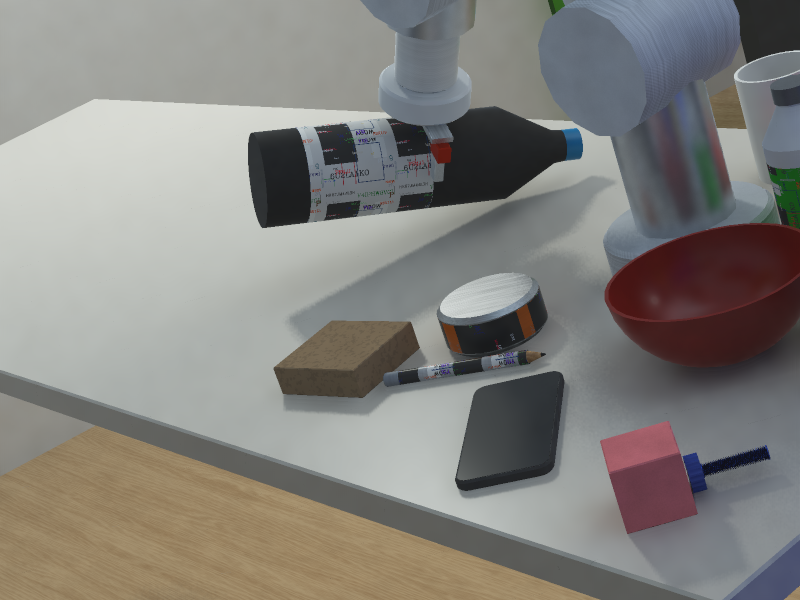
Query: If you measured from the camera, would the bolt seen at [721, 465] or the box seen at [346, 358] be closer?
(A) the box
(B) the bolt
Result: B
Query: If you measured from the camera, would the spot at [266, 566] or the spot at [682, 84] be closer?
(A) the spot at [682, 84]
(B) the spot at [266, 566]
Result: A
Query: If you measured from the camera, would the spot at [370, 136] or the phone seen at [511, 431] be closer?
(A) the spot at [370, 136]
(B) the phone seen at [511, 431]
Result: B
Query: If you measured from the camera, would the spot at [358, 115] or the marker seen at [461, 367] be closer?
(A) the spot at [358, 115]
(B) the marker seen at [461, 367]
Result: B
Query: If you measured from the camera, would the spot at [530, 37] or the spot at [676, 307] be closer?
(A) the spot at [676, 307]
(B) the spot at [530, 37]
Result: A
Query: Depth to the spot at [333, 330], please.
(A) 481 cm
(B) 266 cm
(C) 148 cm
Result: C
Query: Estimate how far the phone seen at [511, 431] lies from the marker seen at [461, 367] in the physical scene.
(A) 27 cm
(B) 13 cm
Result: B
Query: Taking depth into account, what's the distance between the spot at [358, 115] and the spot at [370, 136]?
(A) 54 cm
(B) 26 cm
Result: A
